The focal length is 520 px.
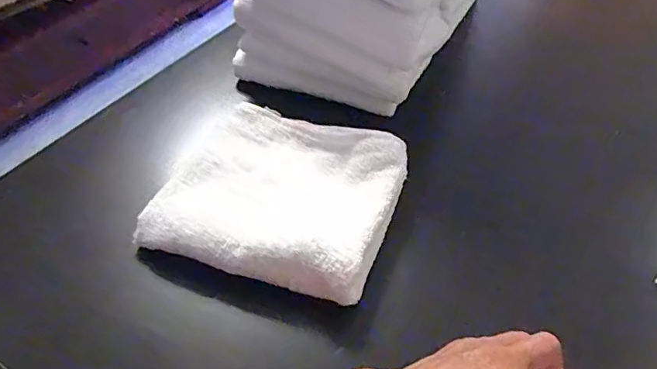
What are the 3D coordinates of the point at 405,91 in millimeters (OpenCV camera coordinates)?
(82, -99, 549)

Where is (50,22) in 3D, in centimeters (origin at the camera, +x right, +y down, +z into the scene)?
(-89.9, -52.6, 170.2)

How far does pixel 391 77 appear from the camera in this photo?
51.1cm

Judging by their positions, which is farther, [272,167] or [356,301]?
[272,167]

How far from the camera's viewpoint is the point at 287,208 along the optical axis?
0.450 m

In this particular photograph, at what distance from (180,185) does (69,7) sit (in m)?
1.583

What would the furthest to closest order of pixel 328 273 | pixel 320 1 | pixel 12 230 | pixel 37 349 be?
pixel 37 349
pixel 12 230
pixel 320 1
pixel 328 273

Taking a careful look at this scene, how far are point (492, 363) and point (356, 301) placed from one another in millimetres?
115

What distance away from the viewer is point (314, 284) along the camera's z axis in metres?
0.390

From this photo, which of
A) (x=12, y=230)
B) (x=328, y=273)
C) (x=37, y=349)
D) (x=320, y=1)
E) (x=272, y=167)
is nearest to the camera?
(x=328, y=273)

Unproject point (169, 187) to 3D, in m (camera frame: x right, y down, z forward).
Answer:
(-0.138, 0.003, 0.454)

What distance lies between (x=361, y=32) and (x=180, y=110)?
1.619 ft

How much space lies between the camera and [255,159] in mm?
476

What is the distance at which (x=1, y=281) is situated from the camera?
686 mm

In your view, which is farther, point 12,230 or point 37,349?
point 37,349

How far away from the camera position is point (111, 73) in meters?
2.093

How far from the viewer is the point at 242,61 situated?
0.590 meters

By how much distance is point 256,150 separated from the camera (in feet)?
1.583

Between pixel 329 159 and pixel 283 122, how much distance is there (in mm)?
62

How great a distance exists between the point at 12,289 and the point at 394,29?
611mm

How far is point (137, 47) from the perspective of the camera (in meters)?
2.113

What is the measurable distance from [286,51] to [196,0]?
6.041 feet

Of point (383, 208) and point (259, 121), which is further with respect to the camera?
point (259, 121)
